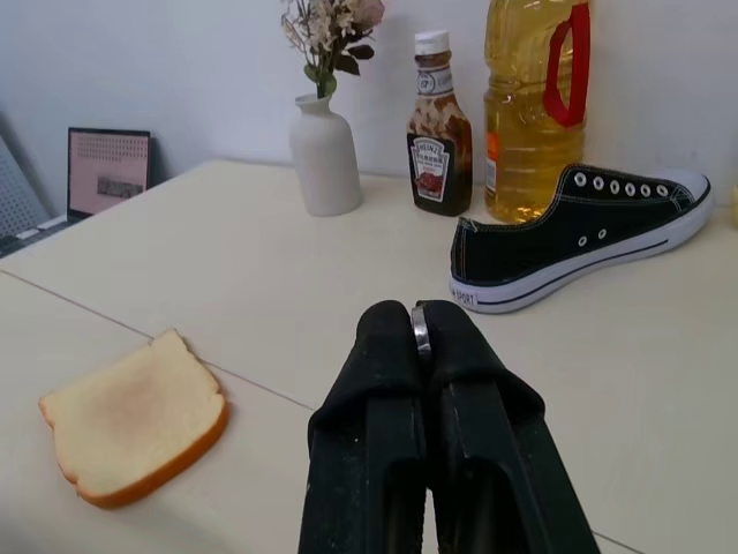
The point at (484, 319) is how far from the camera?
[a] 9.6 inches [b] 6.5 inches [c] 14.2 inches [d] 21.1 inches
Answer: c
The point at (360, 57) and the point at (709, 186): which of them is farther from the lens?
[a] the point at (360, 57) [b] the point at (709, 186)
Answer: a
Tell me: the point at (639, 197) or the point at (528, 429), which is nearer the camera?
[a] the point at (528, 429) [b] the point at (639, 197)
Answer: a
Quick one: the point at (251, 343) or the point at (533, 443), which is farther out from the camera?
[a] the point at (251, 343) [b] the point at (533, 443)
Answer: a
